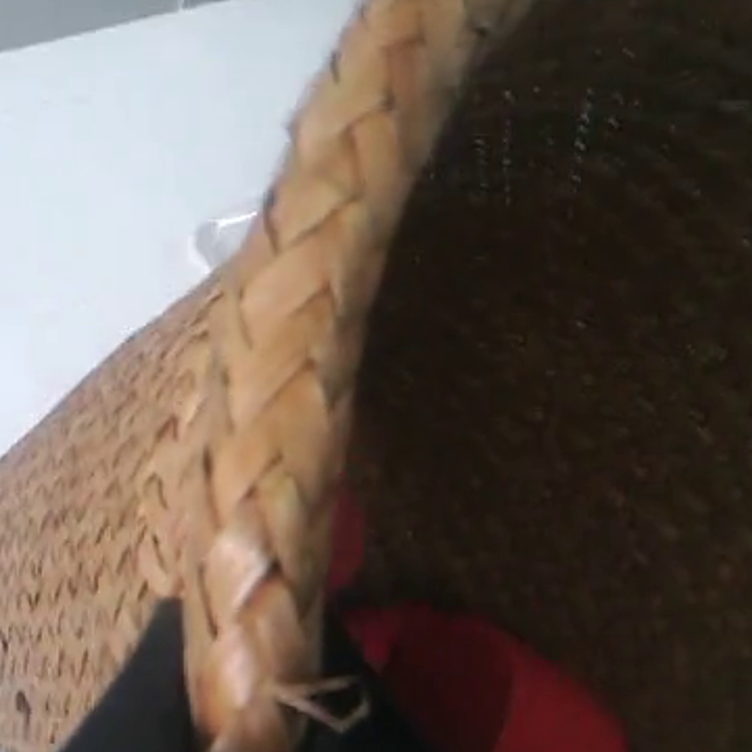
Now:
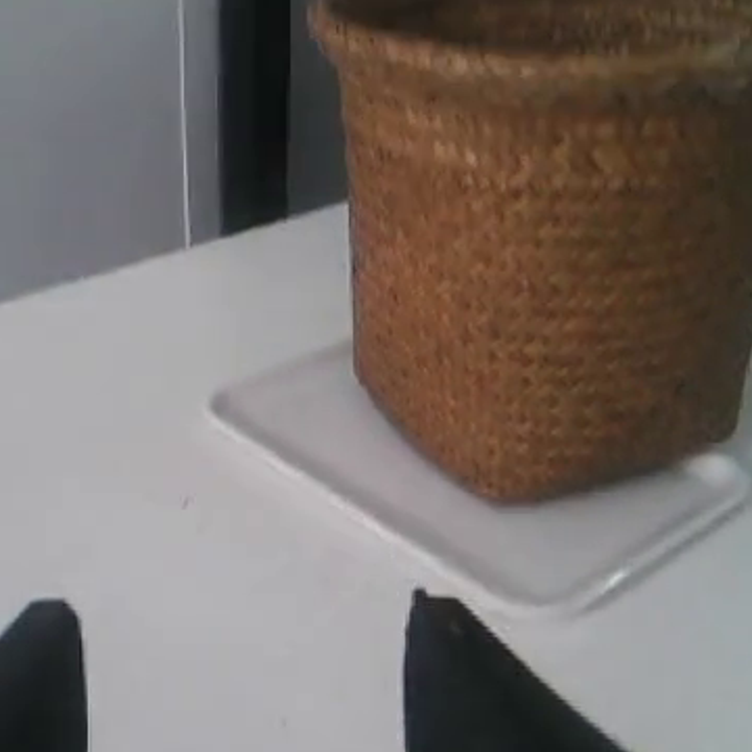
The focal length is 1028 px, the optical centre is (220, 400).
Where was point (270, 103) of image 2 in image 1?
out of view
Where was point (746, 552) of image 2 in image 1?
hidden
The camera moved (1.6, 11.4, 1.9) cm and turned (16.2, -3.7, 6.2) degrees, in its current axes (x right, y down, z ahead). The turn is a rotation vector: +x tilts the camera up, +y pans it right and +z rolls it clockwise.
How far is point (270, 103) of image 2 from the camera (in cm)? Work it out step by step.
Match in image 1: out of view, so can't triangulate
Depth by eye ≈ 96.5 cm
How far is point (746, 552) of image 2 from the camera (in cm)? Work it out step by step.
Match in image 1: hidden, so can't triangulate
Depth by eye ≈ 46.1 cm
